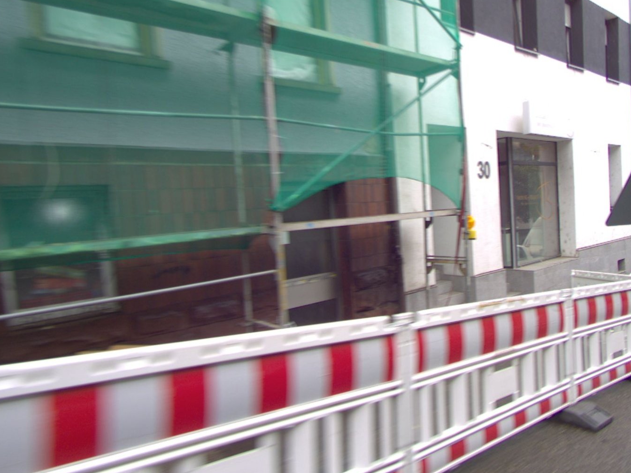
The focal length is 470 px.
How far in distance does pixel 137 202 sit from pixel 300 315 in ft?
13.8

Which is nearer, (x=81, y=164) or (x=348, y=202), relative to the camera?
(x=81, y=164)

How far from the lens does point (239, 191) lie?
5.09 meters

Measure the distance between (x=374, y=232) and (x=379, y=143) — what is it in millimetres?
1273

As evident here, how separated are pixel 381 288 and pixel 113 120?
4.00m

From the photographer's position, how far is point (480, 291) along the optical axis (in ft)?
26.7

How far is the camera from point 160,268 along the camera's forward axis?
16.0 feet

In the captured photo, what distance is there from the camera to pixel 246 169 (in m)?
5.22

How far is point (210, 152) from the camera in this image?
16.2 feet

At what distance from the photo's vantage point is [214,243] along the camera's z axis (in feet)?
15.0

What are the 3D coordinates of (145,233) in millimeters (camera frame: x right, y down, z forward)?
(-1453, -23, 4090)

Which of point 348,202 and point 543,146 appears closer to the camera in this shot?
point 348,202

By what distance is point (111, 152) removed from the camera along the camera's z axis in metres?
4.43

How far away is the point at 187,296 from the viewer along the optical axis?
16.4ft

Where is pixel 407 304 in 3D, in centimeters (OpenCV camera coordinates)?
(140, 99, 695)

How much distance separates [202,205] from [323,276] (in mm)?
2146

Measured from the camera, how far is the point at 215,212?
5062 millimetres

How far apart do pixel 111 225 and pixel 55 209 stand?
0.51 metres

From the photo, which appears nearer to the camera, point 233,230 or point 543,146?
point 233,230

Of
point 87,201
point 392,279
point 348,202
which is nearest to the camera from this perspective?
point 87,201

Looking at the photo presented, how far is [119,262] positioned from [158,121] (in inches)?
56.4

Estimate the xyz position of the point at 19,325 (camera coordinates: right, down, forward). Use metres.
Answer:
(-2.65, 0.77, 4.35)

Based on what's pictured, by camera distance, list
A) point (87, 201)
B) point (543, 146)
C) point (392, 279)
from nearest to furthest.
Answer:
point (87, 201) < point (392, 279) < point (543, 146)
